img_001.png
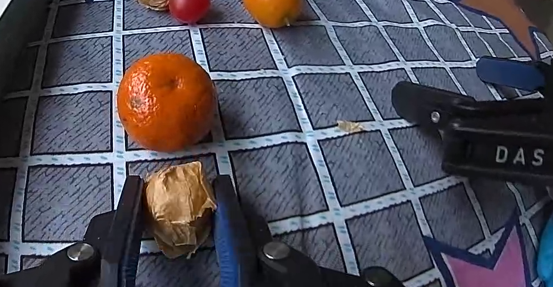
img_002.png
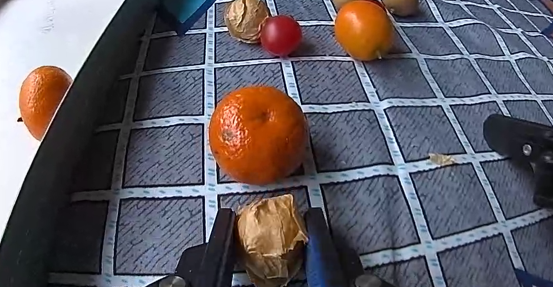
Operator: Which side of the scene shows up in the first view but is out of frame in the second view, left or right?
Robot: right
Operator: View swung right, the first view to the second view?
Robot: no
